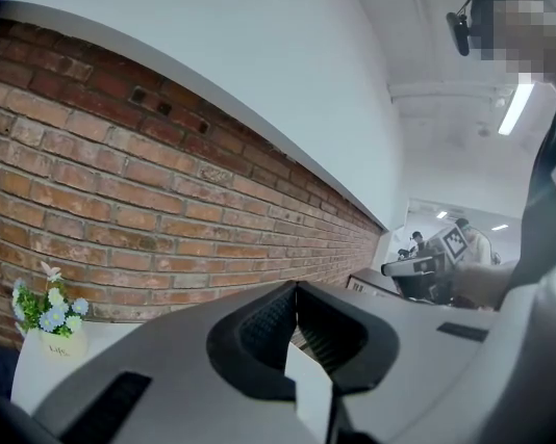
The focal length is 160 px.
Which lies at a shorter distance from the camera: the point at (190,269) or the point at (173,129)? The point at (173,129)
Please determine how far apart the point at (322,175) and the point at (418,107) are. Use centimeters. ~221.2cm
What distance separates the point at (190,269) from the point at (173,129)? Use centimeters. ~41.7cm
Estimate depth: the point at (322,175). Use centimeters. ~68.5cm
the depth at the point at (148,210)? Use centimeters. ~35.6cm
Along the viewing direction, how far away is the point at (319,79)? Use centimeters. ~43.9cm
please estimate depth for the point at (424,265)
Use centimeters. ~23.3cm
